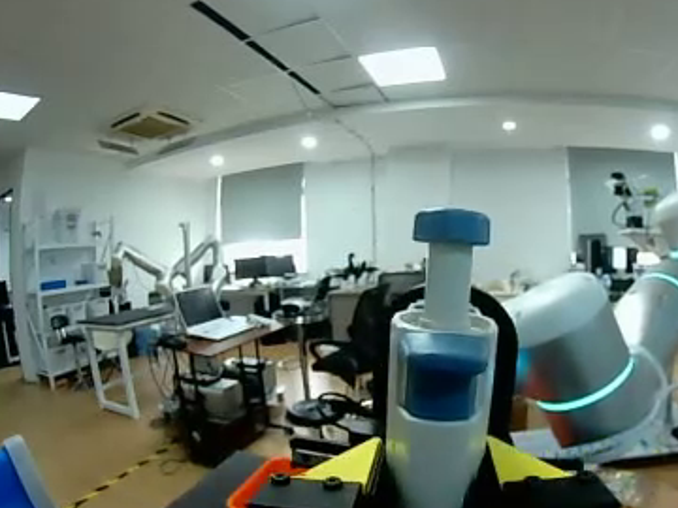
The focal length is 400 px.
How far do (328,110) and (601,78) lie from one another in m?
2.591

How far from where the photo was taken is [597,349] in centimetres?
26.3

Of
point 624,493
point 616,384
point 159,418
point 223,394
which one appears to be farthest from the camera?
point 159,418

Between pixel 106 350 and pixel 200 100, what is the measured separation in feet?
9.034

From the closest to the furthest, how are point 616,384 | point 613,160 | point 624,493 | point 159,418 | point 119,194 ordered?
point 616,384 < point 624,493 < point 159,418 < point 613,160 < point 119,194

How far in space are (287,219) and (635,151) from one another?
506.5cm

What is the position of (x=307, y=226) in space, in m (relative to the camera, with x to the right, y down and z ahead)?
(-0.458, -0.397, 5.823)

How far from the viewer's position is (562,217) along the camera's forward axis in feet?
14.955

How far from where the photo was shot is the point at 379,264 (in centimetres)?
535.6

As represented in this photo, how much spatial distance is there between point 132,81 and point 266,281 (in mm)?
3677

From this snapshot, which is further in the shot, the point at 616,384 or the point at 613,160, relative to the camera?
the point at 613,160

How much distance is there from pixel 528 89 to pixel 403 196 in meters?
2.361

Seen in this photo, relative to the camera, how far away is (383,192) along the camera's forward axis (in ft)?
17.482

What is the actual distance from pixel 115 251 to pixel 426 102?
292.4 centimetres

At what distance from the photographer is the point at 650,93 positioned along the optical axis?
258.1 cm

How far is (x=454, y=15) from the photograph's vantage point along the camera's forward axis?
2.127 metres

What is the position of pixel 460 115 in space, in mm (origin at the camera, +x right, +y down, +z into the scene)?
(1168, -1429, 3757)

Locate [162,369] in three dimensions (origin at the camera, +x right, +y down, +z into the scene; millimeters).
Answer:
(-1949, 1163, 3891)

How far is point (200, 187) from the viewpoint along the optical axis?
6.336 metres

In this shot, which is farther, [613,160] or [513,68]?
[613,160]

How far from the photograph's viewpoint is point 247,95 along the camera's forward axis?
342.1 cm

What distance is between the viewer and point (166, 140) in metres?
4.470

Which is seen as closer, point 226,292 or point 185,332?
point 185,332
